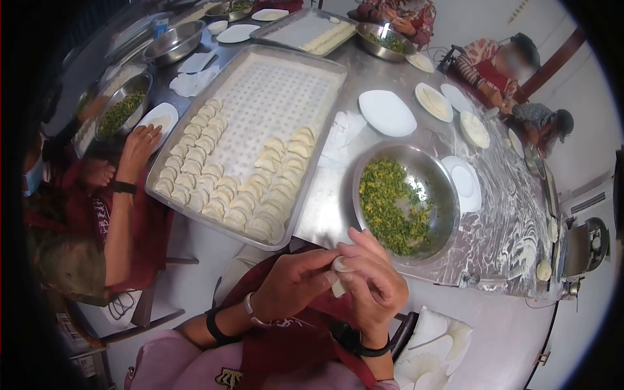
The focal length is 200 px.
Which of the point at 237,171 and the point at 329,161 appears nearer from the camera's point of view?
the point at 237,171

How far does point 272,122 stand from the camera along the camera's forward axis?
19.10 inches

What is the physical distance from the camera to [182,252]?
85.0 centimetres

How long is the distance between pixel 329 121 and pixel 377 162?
15.4 cm

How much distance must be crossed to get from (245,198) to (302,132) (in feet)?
0.678

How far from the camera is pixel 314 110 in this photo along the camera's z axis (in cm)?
52.0

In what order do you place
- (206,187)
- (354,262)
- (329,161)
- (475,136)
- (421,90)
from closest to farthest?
(354,262)
(206,187)
(329,161)
(475,136)
(421,90)

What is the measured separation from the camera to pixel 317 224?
0.474 meters

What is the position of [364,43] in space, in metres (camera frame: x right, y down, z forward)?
(0.168, -0.670, 0.687)

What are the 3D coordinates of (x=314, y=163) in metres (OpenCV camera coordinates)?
(-0.025, -0.066, 0.417)

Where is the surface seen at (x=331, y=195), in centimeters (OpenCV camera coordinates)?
(1.3, 0.2, 47.9)

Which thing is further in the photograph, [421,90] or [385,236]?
[421,90]

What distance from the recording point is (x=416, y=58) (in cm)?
72.5

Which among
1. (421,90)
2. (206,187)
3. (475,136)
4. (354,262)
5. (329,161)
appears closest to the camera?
(354,262)

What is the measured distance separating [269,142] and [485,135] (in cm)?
79.8

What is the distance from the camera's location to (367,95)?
54.6 centimetres

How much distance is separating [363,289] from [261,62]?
695 mm

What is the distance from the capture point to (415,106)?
2.020ft

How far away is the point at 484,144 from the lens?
0.580 metres

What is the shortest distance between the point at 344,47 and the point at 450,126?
54.1 centimetres

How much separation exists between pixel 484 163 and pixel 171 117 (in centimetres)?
111.6

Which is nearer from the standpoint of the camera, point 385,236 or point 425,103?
point 385,236

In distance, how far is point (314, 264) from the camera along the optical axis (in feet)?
0.739
